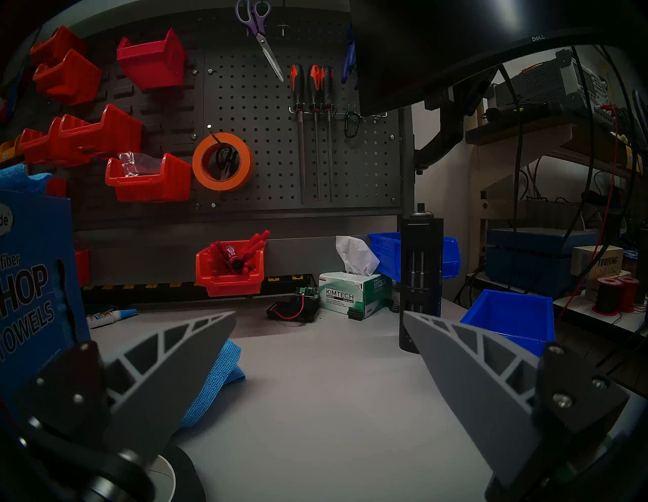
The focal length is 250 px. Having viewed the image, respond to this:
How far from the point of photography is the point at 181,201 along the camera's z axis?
20.33 inches

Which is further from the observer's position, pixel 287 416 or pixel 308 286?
pixel 308 286

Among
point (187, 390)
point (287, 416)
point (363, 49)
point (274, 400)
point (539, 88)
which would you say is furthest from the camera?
point (539, 88)

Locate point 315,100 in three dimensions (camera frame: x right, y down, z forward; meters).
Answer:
(-0.011, -0.325, 0.513)

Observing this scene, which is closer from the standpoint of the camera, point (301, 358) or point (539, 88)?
point (301, 358)

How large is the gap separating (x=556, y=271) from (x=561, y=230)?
0.758 feet

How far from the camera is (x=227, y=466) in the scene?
0.582ft

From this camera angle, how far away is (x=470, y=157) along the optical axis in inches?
28.81

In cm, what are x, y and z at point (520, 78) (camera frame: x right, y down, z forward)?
(52.0, -44.1, 50.4)

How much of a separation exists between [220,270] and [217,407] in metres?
0.23

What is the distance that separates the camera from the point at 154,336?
0.07 metres

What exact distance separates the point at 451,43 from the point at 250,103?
416 millimetres

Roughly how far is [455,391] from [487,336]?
20mm

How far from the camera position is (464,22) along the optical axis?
234 millimetres

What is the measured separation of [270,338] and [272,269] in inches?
6.50

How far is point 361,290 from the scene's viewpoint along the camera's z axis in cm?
47.7

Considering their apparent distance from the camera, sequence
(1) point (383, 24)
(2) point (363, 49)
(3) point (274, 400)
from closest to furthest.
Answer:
(3) point (274, 400), (1) point (383, 24), (2) point (363, 49)

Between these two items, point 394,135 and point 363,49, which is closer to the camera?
point 363,49

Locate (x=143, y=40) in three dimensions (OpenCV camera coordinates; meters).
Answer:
(-0.420, -0.498, 0.451)

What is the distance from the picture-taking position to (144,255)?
49.6 centimetres

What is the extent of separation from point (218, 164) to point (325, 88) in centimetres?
28.7

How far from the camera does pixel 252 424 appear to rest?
229 millimetres

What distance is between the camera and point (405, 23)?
0.31m
